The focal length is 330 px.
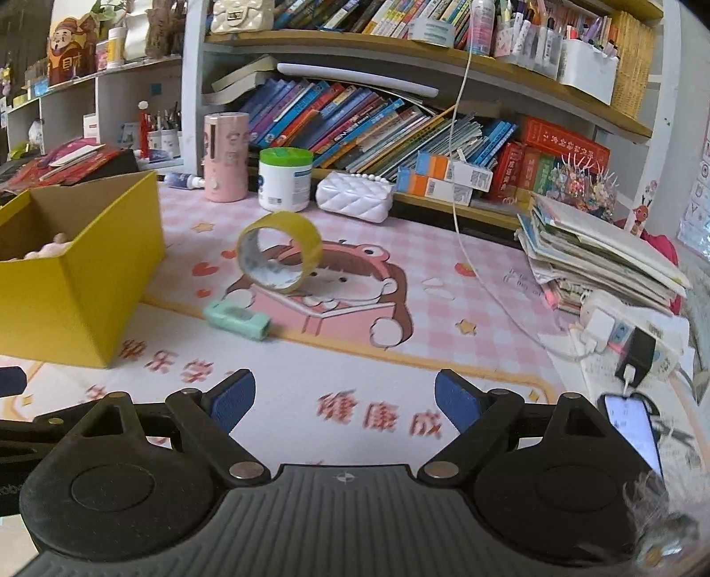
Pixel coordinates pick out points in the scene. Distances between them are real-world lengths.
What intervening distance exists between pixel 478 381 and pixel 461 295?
0.475 feet

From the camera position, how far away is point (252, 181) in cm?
62.8

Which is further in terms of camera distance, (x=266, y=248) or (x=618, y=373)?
(x=266, y=248)

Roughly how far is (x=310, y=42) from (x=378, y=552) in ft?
2.349

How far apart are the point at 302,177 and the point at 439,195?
0.257 metres

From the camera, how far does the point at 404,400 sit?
0.268 m

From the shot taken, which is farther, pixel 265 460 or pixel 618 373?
pixel 618 373

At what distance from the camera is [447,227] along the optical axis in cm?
61.6

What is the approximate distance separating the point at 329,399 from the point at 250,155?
572 millimetres

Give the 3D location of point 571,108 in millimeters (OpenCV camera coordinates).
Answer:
(478, -389, 488)

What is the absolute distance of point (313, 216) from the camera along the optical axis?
55.0 cm

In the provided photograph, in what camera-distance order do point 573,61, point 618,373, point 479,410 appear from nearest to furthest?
point 479,410
point 618,373
point 573,61

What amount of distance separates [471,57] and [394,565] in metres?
0.625

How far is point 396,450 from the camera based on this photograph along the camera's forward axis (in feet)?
0.745

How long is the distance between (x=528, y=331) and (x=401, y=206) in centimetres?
36.2

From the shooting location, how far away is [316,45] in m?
0.535

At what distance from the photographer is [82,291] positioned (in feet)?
0.670

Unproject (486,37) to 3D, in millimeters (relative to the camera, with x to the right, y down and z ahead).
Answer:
(258, -462, 417)

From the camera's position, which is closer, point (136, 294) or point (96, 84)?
point (136, 294)

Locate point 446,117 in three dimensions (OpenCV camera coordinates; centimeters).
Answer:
(20.4, -34.9, 56.5)

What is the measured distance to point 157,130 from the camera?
77.4 cm

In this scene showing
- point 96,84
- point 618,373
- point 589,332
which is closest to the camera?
point 618,373

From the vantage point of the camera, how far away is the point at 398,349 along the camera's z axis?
0.317m
